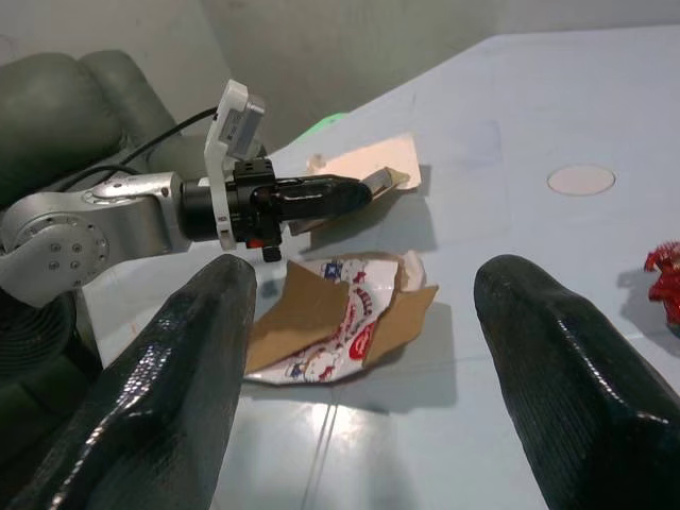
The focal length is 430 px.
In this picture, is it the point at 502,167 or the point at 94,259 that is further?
the point at 502,167

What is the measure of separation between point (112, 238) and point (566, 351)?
0.987ft

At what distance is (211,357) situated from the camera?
0.070 meters

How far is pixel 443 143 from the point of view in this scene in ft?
1.578

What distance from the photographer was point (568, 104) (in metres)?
0.463

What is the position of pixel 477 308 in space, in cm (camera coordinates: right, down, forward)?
(3.4, 1.4, 10.2)

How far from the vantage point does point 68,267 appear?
0.926ft

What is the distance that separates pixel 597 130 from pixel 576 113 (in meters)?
0.049

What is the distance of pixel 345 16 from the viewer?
99.5cm

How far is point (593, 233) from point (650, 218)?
0.038 meters

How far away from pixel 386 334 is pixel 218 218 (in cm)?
14.3

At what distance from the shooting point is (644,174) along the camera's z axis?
0.328 m

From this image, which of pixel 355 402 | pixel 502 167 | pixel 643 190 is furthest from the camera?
pixel 502 167

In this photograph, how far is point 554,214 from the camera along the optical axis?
1.067ft

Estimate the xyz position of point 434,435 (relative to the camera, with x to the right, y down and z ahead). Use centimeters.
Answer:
(5.2, 9.6, 22.3)

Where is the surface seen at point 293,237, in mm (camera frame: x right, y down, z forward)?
(-39, -14, 416)

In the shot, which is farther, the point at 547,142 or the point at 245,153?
the point at 547,142

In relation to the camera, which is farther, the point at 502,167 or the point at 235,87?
the point at 502,167

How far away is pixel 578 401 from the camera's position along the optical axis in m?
0.062

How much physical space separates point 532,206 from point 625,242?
7.7 centimetres

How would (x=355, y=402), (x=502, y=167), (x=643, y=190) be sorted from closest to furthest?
1. (x=355, y=402)
2. (x=643, y=190)
3. (x=502, y=167)

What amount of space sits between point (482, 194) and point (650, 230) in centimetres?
13.0

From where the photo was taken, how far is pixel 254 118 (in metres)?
0.305
